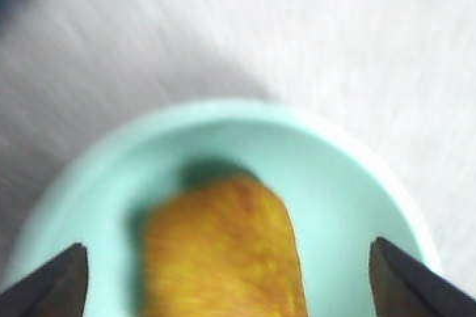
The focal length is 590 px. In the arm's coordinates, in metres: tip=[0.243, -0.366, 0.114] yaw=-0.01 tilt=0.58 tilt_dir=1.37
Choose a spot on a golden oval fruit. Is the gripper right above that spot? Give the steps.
Golden oval fruit: at (224, 309)
Going straight down, the gripper lands at: (214, 254)
Error right in the picture ~ 0.003 m
Error up in the picture ~ -0.015 m
Picture right, in the arm's axes = (cos(yaw), sin(yaw)) = (cos(-0.01), sin(-0.01)) = (1.000, -0.010)
Picture up, in the arm's axes = (-sin(yaw), cos(yaw)) = (0.010, 1.000)
Move = error right * picture right + error up * picture up = 0.003 * (1.000, -0.010) + (-0.015) * (0.010, 1.000) = (0.003, -0.015) m
Target = tip + move = (0.243, -0.366) + (0.003, -0.015) = (0.246, -0.381) m
Length of the move = sqrt(0.003**2 + (-0.015)**2) = 0.015 m
Lined up (within 0.02 m)? 0.015 < 0.02, so yes
